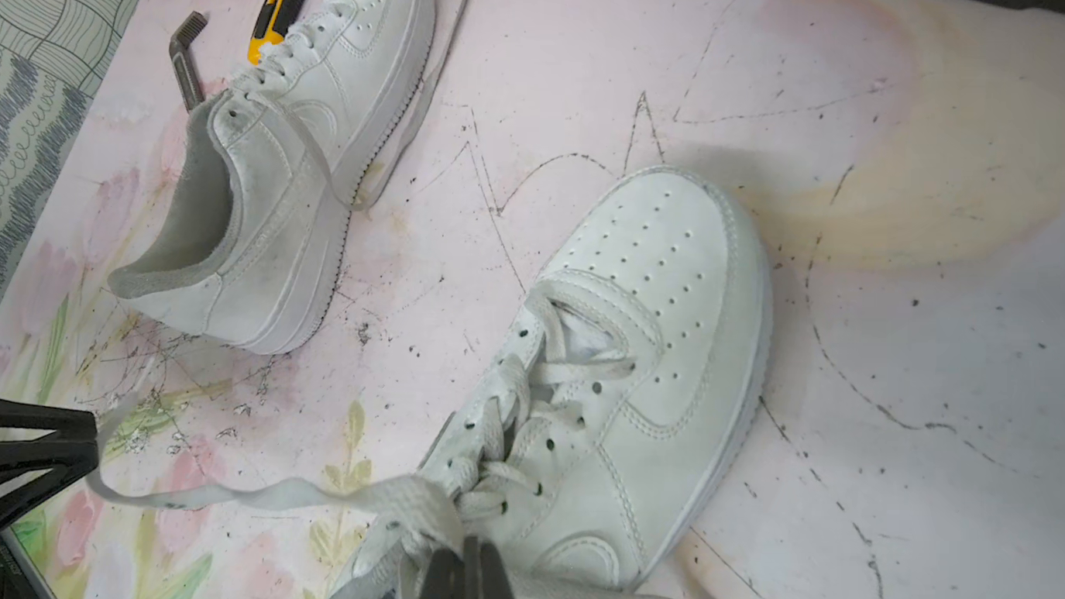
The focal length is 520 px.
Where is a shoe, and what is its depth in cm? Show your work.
Pixel: (241, 265)
Edge pixels: (208, 99), (362, 178)
Size in the image = √((362 - 208)² + (178 - 99)²) = 173 px
Physical size ≈ 10.4 cm
Distance = focal length · physical size / size in the image = 520 · 10.4 / 173 = 31.3 cm
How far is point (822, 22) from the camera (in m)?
0.25
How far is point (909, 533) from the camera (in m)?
0.19
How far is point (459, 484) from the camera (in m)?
0.16
